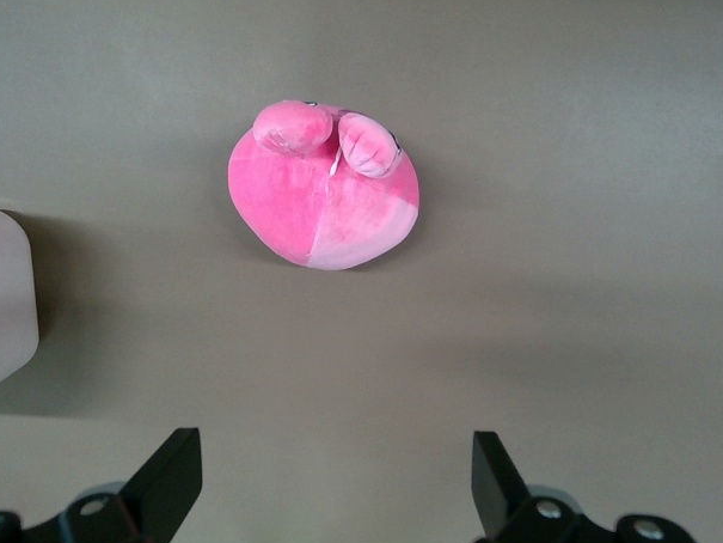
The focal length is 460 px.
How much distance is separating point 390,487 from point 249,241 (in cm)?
36.7

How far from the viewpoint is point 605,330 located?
55.0 centimetres

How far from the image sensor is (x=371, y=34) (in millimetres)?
486

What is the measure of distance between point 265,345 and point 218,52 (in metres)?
0.33

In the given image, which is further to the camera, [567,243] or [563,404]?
[563,404]

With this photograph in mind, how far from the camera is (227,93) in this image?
1.650 ft

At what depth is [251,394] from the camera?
58.1 cm

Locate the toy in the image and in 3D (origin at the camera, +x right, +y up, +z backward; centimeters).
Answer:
[325, 185], at (-2.9, 7.0, -38.0)

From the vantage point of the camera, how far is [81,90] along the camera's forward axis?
50.6 cm

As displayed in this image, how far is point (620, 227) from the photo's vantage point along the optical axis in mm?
523

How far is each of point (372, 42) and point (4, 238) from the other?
0.44 metres

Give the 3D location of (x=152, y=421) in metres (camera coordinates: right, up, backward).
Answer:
(-0.267, -0.192, -0.593)

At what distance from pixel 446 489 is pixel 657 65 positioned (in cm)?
56.2

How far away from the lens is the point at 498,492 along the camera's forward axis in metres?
0.12

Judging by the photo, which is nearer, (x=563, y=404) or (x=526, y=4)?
(x=526, y=4)

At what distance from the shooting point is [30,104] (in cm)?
51.1

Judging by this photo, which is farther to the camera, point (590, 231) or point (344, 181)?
point (590, 231)

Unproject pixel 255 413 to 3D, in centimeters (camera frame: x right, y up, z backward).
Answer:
(-13.5, -17.9, -58.6)
